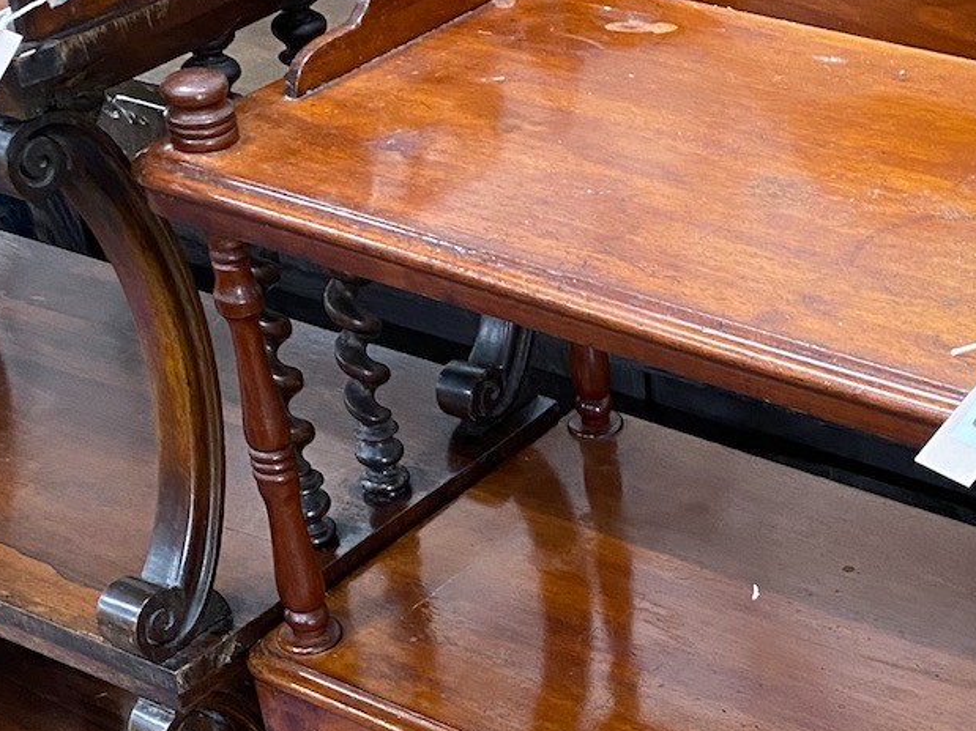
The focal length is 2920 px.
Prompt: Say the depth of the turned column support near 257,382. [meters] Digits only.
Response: 1.738

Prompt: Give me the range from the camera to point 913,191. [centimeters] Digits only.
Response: 164.6

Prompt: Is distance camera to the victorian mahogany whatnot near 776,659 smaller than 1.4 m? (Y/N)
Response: N.

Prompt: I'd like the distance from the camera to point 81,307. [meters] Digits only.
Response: 2.276

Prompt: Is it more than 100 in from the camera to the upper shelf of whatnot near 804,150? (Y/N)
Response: N.

